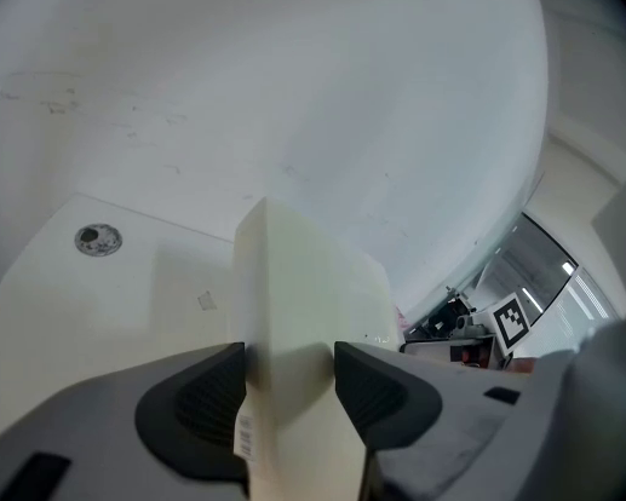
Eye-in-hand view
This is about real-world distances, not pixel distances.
distance from point (155, 328) to point (379, 110) = 50.6cm
point (382, 234) / point (241, 144) distance = 47.7cm
less depth (point (379, 110) vs point (263, 356)) = Point (263, 356)
point (155, 328) depth (from camera) = 15.2cm
point (446, 272) depth estimate = 132.1cm
range to point (204, 155) = 24.1cm
which nearer point (241, 144) vs point (382, 234) = Point (241, 144)
